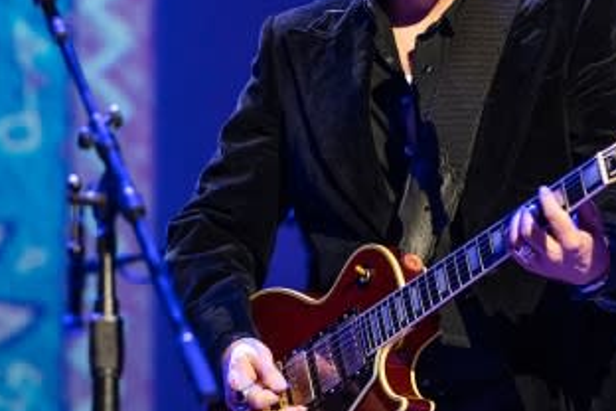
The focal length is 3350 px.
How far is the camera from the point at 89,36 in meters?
9.04

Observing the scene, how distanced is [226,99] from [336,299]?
3572 mm

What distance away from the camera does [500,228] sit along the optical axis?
518cm

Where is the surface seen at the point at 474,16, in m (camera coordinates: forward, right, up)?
(5.83, 0.29, 0.33)

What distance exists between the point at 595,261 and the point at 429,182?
765mm

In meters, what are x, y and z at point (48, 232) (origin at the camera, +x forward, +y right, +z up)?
(8.88, -0.69, -0.07)

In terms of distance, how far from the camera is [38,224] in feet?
29.1

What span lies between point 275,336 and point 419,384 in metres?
0.60

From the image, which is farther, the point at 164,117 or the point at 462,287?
the point at 164,117

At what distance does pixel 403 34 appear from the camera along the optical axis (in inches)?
239

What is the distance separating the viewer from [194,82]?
923 cm

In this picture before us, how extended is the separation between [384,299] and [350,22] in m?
0.78

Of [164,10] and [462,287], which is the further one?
[164,10]

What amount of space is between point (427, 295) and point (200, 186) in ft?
3.31

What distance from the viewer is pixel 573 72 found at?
18.3 feet

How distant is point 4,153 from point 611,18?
3.49 m

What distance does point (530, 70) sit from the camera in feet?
18.3

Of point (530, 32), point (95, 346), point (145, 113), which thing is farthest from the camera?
point (145, 113)

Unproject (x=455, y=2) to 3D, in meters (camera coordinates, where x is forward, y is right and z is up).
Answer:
(5.91, 0.26, 0.36)

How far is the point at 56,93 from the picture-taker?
8934 millimetres

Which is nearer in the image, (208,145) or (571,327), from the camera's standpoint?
(571,327)

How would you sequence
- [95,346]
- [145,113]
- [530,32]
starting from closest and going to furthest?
[95,346] → [530,32] → [145,113]

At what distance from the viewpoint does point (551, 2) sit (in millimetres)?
5718
